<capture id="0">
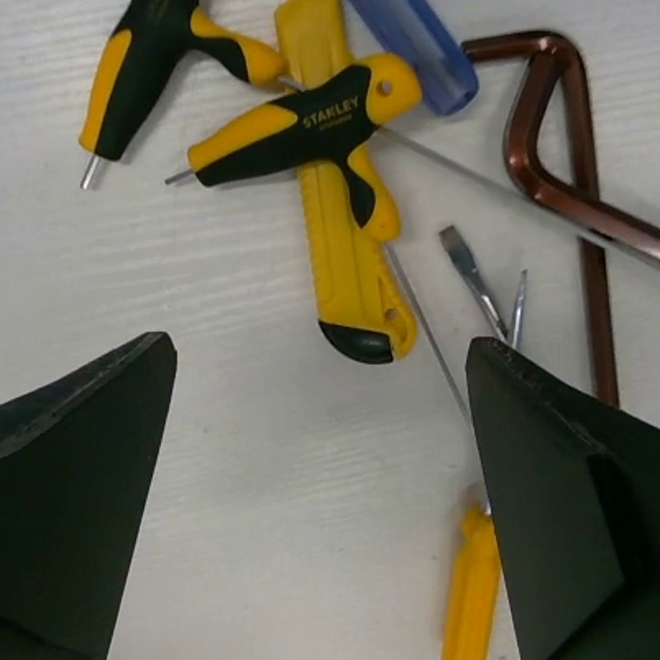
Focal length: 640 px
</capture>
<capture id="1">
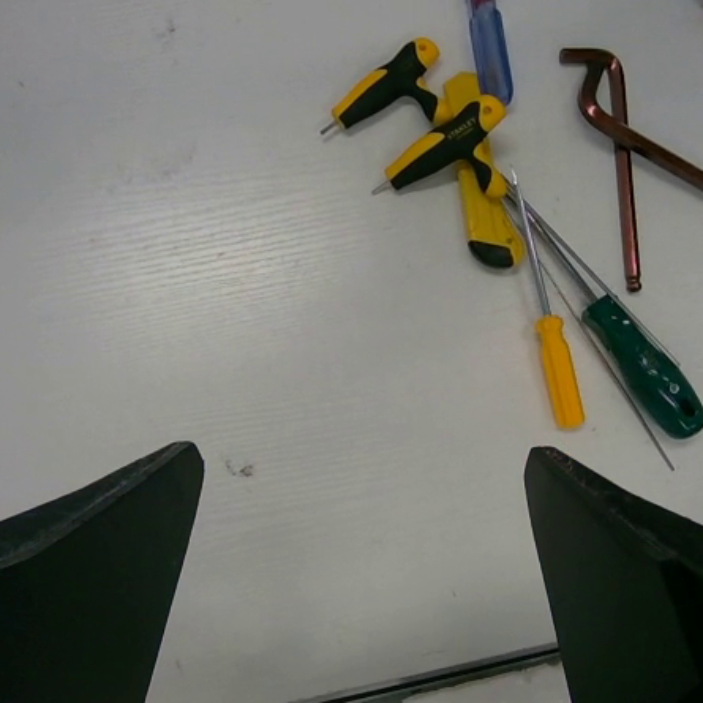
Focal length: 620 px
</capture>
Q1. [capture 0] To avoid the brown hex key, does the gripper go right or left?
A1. left

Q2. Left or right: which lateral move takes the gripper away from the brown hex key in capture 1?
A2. left

